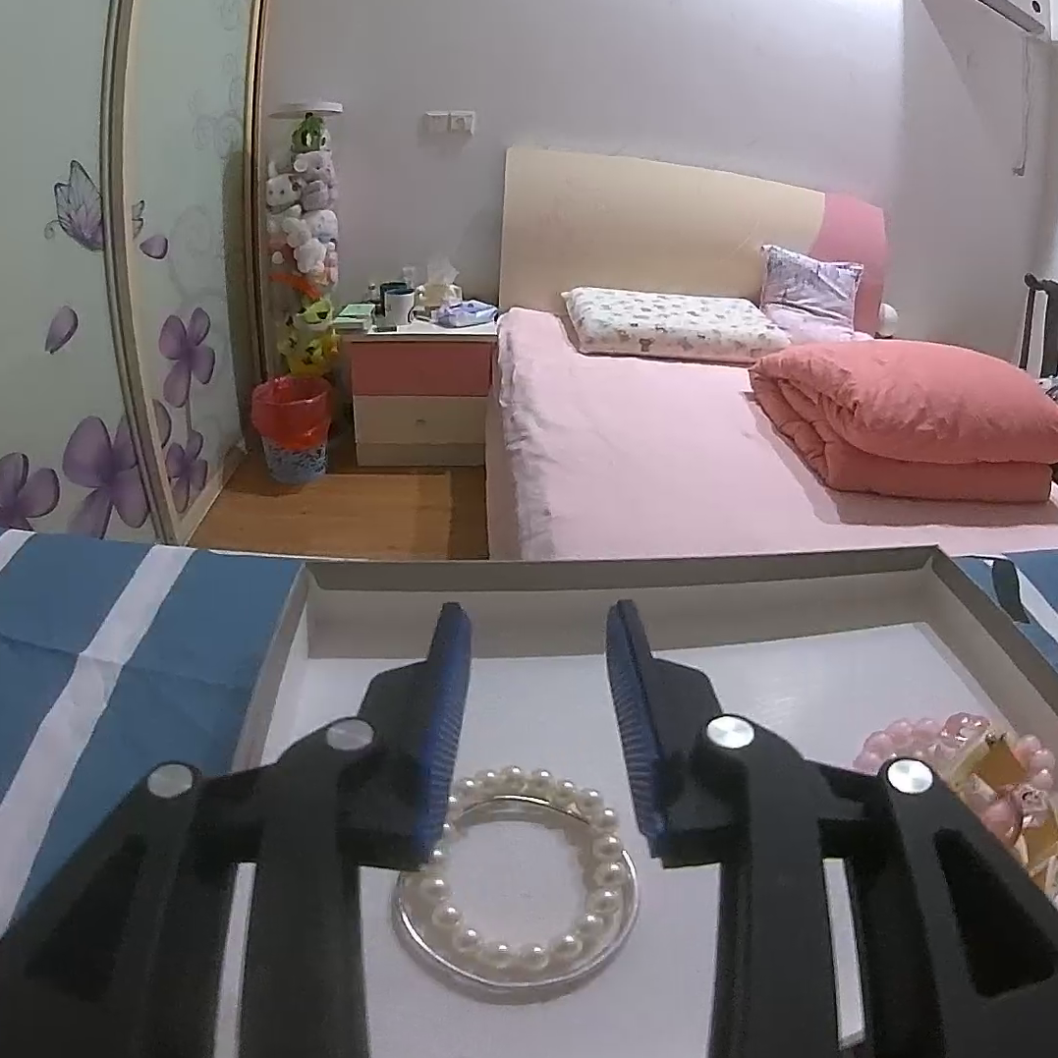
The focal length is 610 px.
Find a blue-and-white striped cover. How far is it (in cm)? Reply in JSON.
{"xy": [69, 686], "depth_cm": 19.1}
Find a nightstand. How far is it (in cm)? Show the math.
Location: (418, 380)
Edges: (419, 322), (421, 465)
Size in the image = sqrt((421 - 419)^2 + (465 - 322)^2) = 143 px
Physical size ≈ 45.1 cm
Depth = focal length * physical size / size in the image = 610 * 45.1 / 143 = 192.4 cm
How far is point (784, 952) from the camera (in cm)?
4.0
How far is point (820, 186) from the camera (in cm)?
191.5
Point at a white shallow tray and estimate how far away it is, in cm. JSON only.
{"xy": [822, 650], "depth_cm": 25.3}
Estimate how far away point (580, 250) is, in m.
1.916
